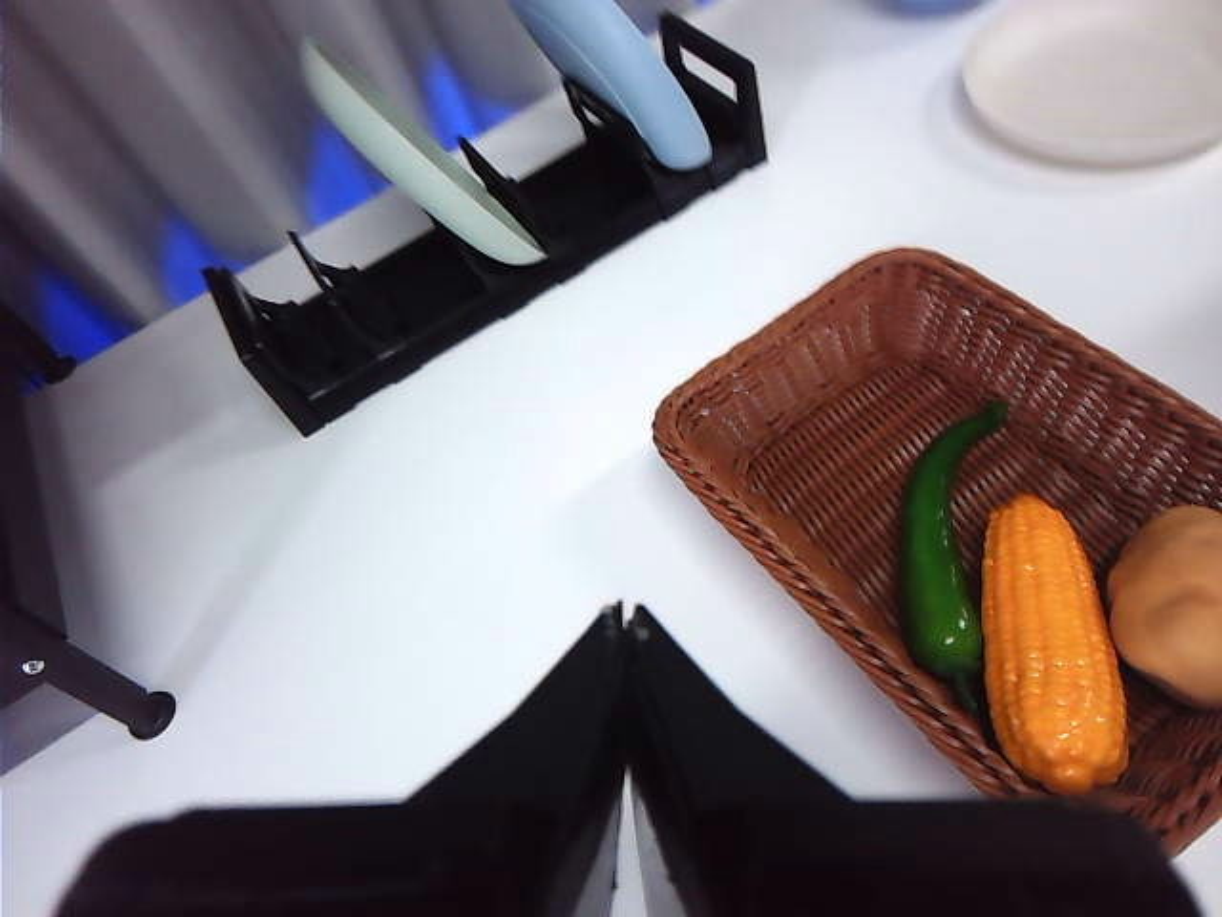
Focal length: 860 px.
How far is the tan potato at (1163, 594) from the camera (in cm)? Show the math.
Real size ≈ 7.4 cm
Endpoints: (1163, 512), (1163, 688)
Size in the image = 688 − 512 = 176 px
Depth = focal length × real size ÷ size in the image = 860 × 7.4 ÷ 176 = 36.2 cm
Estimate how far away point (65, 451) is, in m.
0.674
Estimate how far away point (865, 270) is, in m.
0.489
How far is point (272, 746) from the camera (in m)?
0.482
